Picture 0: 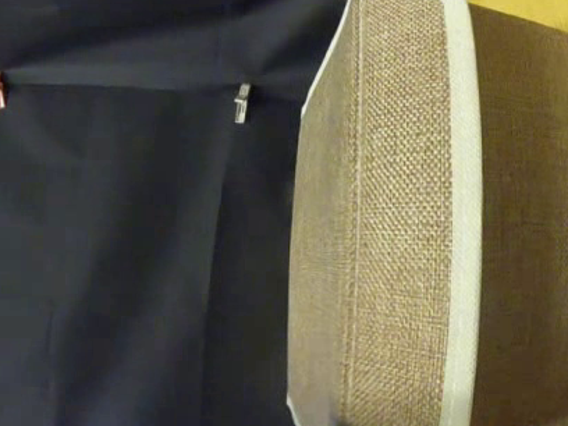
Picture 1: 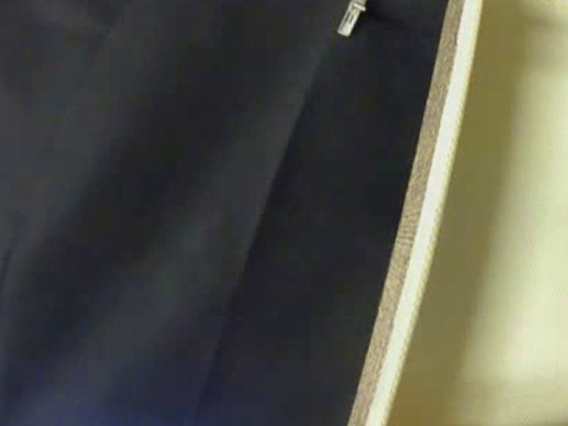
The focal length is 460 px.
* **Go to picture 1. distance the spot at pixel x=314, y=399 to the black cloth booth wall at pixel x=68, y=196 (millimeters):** 611
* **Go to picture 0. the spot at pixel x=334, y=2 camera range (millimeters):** 863
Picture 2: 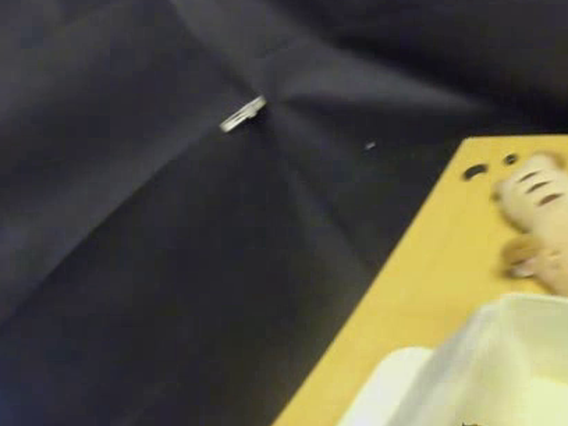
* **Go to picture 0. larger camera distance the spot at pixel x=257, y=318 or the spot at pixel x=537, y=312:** spot at pixel x=257, y=318
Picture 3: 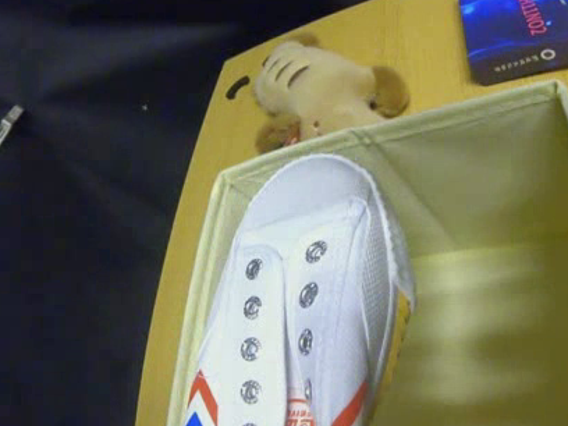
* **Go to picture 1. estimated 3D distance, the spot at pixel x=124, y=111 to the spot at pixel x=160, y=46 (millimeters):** 146
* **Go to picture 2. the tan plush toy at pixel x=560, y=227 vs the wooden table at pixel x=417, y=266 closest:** tan plush toy
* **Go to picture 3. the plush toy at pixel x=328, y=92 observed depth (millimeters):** 430
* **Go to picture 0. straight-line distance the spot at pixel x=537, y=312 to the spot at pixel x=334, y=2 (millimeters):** 889
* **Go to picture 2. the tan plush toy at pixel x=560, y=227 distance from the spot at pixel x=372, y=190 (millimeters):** 644
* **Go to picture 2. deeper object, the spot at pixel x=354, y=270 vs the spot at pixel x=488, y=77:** spot at pixel x=354, y=270
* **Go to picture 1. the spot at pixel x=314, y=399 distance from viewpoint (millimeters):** 797
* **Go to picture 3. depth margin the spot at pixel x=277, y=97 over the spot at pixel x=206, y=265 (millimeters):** 251
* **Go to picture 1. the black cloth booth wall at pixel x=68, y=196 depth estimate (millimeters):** 707
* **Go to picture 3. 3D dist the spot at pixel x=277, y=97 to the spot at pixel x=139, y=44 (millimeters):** 443
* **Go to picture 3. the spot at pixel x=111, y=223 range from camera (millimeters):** 970
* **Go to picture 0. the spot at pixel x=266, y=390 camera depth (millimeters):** 1003
